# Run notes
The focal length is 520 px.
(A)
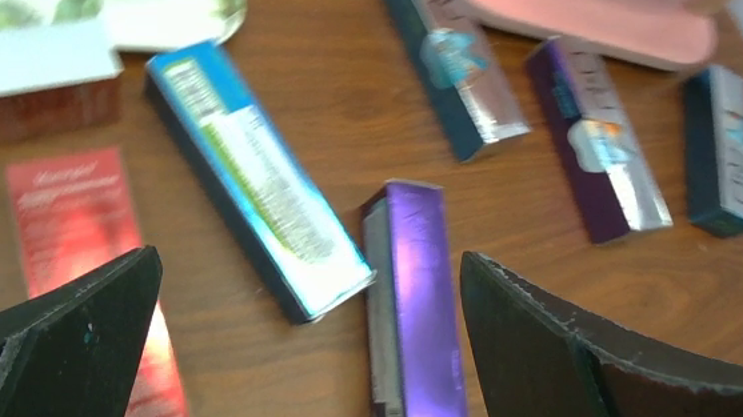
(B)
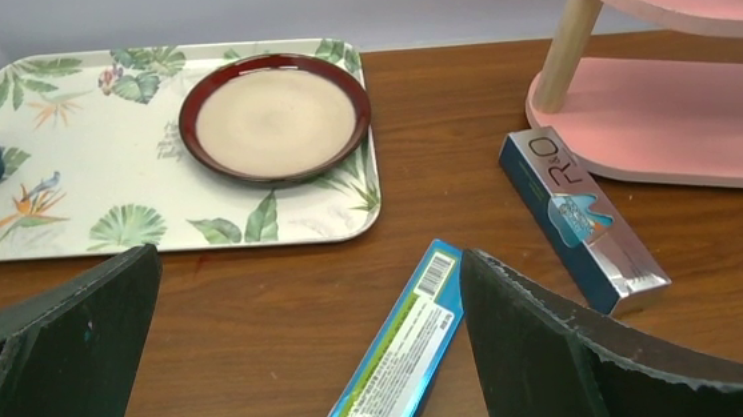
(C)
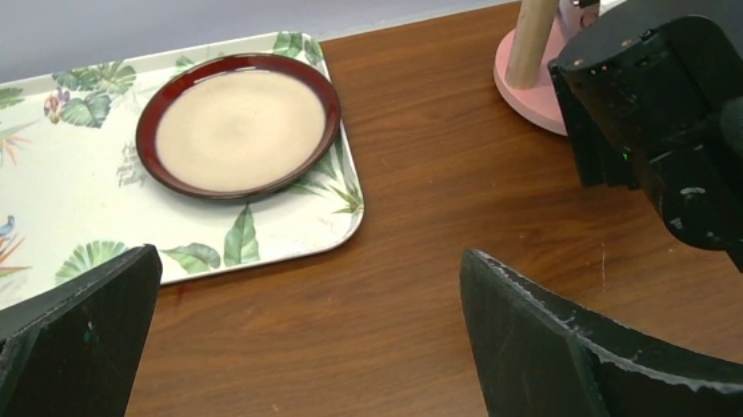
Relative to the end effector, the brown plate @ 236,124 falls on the left.
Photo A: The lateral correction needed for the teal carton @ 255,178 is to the left.
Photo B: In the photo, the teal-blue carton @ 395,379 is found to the right of the gripper.
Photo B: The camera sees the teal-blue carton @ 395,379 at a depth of 356 mm.
